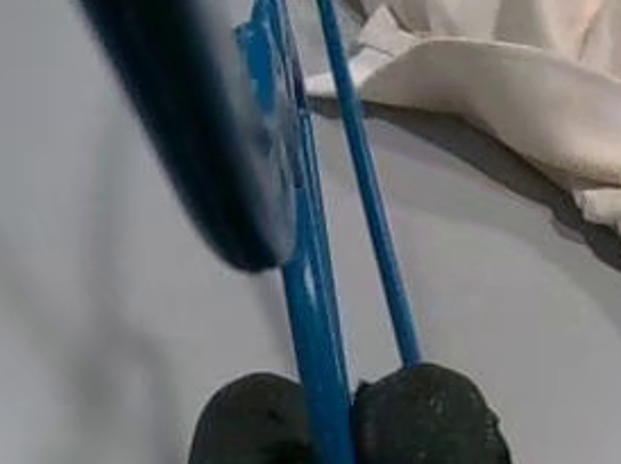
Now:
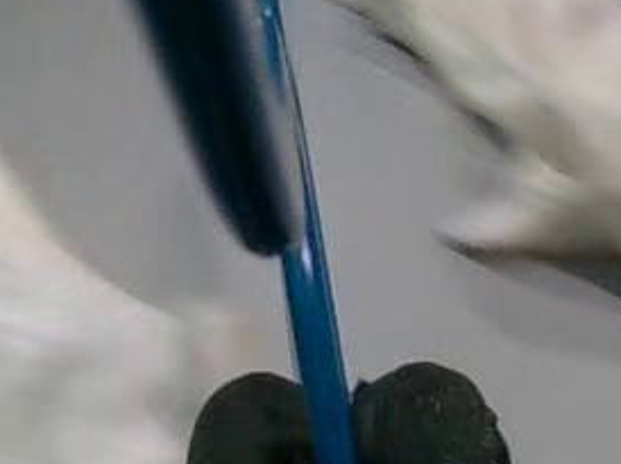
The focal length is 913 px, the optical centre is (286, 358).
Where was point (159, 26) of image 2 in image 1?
on the gripper
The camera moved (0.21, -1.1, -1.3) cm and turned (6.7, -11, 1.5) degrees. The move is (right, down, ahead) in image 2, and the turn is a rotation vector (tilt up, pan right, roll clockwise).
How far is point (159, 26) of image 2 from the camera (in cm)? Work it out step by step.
Match in image 1: it moves with the camera, so can't triangulate
Estimated depth: about 5.4 cm
